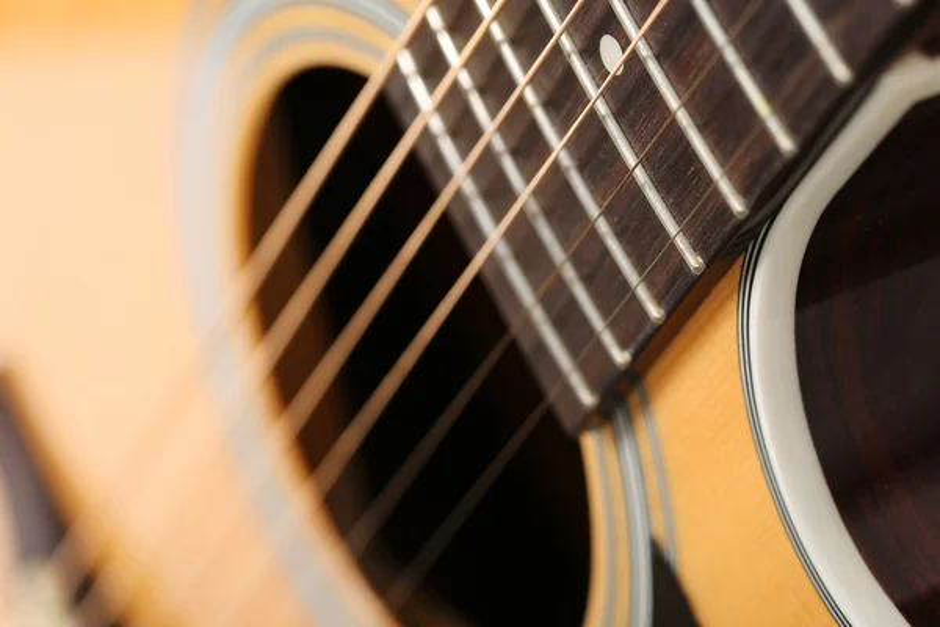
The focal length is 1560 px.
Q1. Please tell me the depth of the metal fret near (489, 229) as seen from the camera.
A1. 191 millimetres from the camera.

